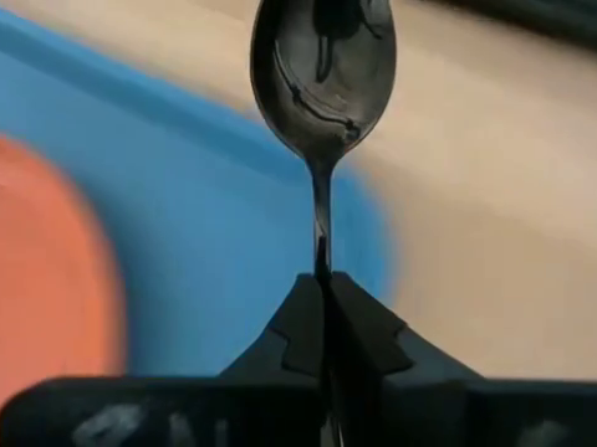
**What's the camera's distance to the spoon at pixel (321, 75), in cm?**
Approximately 10.2 cm

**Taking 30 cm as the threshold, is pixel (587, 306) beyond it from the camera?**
No

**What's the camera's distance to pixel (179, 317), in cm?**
Approximately 21.8 cm

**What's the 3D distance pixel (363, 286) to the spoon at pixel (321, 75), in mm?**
Approximately 123 mm

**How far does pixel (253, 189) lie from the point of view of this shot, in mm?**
Approximately 224 mm

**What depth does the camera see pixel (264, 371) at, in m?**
Approximately 0.058 m

